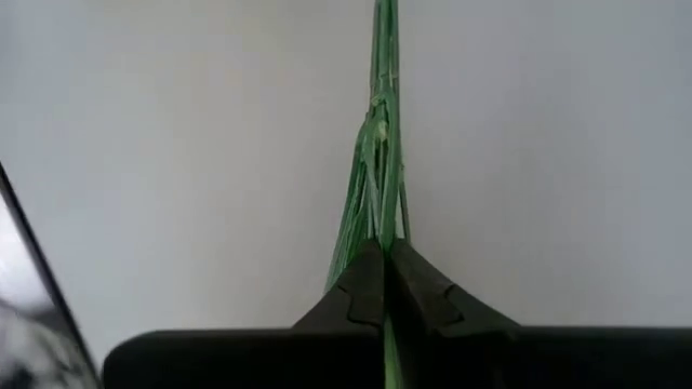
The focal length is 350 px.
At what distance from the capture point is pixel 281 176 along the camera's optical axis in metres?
0.18

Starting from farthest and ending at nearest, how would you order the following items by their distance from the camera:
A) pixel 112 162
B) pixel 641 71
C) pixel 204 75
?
pixel 112 162 > pixel 204 75 > pixel 641 71

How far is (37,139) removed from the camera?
22.5 cm

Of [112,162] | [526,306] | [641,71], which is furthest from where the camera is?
[112,162]

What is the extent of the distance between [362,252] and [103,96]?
0.20m

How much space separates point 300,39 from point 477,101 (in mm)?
84

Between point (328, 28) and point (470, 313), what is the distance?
138mm

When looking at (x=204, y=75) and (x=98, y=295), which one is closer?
(x=204, y=75)

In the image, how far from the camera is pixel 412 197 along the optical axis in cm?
15.8

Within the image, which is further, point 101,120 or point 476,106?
point 101,120

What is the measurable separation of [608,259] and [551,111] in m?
0.06

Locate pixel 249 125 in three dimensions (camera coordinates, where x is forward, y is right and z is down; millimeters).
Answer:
(177, -51, -35)

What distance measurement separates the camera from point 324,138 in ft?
0.54

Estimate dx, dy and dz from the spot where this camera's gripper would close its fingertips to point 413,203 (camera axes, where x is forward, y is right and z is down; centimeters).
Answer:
(4.9, 1.8, -1.5)

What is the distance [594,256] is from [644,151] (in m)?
0.04

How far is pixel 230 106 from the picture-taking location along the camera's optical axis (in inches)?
7.02

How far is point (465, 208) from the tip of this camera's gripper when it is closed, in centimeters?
5.9

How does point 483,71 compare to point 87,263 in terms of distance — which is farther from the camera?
point 87,263

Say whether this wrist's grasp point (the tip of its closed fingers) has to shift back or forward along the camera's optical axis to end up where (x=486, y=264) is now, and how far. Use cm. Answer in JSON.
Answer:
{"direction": "forward", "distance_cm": 4.4}

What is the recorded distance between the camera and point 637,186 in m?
0.13

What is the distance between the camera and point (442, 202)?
0.15 m

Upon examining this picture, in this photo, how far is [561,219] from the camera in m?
0.14

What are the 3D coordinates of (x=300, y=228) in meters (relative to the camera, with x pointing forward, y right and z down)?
(0.179, -0.026, 0.017)

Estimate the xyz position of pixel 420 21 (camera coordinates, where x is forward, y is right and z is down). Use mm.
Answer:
(144, 29, -72)

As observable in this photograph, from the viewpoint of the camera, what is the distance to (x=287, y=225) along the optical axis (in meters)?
0.18

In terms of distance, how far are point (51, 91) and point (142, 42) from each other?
0.08 metres

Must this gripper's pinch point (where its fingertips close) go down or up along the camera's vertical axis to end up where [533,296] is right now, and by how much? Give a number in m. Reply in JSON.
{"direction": "down", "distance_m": 0.025}
